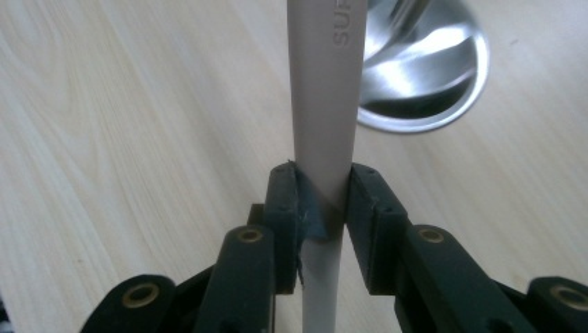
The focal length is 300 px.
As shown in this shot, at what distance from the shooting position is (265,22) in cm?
21.3

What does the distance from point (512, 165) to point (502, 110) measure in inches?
1.65

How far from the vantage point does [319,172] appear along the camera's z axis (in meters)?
0.089

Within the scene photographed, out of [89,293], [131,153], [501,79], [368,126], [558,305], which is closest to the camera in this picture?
[558,305]

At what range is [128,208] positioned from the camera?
0.172 meters

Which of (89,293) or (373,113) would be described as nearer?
(89,293)

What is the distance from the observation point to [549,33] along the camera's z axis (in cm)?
24.3

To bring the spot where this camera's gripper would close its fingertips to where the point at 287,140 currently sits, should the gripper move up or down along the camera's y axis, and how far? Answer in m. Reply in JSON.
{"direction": "up", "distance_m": 0.023}

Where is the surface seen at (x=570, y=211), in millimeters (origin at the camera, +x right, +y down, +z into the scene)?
(190, 31, 205)

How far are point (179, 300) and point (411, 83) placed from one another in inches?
7.94

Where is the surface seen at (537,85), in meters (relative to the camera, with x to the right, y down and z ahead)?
(0.186, -0.062, 0.228)

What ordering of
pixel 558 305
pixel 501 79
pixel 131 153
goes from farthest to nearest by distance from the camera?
pixel 501 79 > pixel 131 153 > pixel 558 305

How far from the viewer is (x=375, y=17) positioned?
0.694 ft

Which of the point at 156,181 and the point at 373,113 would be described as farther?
the point at 373,113

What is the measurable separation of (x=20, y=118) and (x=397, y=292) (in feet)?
0.726

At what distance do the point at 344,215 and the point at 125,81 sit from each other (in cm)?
16.8

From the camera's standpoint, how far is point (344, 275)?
177 mm

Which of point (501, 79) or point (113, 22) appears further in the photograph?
point (501, 79)

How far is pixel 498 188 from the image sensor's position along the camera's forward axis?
0.665ft

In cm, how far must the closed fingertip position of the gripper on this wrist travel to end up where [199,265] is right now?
9.7

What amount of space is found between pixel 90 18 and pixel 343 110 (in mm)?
207

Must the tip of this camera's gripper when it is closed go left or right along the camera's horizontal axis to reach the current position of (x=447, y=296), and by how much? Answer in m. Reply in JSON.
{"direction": "right", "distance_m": 0.018}

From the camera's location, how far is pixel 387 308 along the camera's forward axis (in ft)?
0.575

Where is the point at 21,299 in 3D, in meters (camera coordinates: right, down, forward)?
(-0.140, 0.068, 0.155)

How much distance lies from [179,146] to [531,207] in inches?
9.25

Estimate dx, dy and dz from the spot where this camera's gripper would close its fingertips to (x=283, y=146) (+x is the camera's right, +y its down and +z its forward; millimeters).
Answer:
(-15, -19, 79)

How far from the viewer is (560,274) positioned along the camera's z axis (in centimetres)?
19.4
